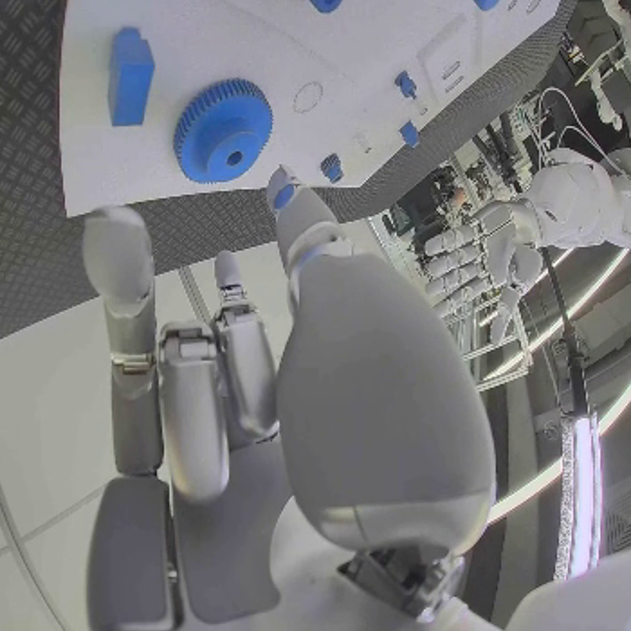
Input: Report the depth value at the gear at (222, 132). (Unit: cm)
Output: It's roughly 11.2 cm from the lens.
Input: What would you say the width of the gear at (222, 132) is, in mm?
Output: Just about 54 mm.
